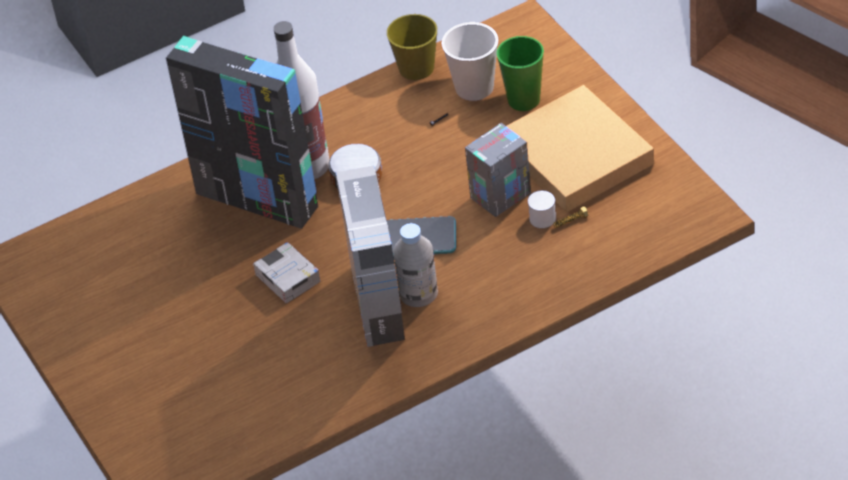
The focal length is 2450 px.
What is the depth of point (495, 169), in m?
3.836
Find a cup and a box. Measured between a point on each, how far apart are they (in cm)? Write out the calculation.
Cup: pixel (471, 59), depth ≈ 401.2 cm
Box: pixel (370, 255), depth ≈ 360.0 cm
Difference in the image plane ≈ 35.4 cm
Depth difference = 401.2 - 360.0 = 41.2 cm
Distance = √(difference in the image plane² + depth difference²) = √(35.4² + 41.2²) = 54.3 cm
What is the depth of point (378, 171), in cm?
396.6
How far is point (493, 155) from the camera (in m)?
3.839
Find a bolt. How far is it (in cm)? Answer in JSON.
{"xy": [572, 217], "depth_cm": 387.6}
